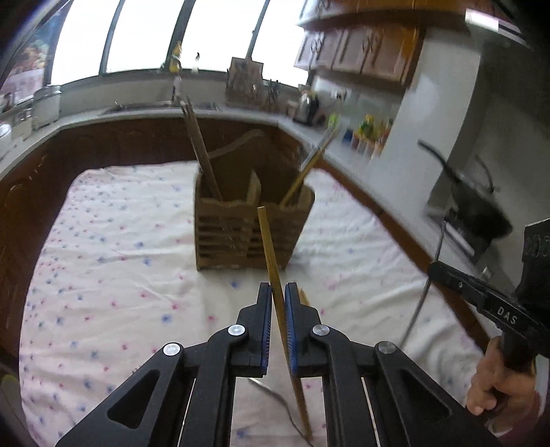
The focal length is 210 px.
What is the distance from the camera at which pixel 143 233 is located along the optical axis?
1.080 ft

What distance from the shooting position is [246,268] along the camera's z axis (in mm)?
337

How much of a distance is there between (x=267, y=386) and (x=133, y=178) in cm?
52.3

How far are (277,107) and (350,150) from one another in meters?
0.91

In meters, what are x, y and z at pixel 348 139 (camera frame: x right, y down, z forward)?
(0.463, -0.600, 1.213)

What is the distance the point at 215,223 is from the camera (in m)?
0.26

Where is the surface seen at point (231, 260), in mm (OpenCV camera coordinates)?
(-66, 39, 315)

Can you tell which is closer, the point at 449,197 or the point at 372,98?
the point at 449,197

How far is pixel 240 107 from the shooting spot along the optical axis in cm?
140.1

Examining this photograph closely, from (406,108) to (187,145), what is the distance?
1.21 metres

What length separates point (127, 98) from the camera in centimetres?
110.9

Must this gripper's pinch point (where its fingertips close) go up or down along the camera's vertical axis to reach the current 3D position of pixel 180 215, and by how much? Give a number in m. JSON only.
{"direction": "up", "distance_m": 0.072}

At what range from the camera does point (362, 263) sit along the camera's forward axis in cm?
40.0

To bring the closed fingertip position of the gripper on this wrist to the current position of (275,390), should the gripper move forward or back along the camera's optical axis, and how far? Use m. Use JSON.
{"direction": "forward", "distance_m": 0.062}

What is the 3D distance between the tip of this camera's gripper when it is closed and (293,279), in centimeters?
20.5

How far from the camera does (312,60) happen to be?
4.286ft

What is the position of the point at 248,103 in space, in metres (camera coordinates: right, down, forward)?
(-0.209, -1.014, 1.430)

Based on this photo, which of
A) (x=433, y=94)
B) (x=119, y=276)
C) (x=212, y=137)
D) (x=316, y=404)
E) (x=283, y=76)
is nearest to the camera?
(x=316, y=404)

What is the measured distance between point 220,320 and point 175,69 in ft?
5.62

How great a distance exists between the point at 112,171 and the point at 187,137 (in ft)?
2.41

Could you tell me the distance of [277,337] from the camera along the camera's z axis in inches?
9.75

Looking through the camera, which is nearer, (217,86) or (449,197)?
(449,197)

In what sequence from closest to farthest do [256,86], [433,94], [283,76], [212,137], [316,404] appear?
1. [316,404]
2. [433,94]
3. [212,137]
4. [256,86]
5. [283,76]

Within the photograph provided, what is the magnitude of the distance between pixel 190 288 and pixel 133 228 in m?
0.17

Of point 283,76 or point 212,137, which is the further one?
point 283,76

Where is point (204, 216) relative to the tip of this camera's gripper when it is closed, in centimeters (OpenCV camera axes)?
(-8.6, -5.7, 12.3)

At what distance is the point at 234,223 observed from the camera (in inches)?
10.70
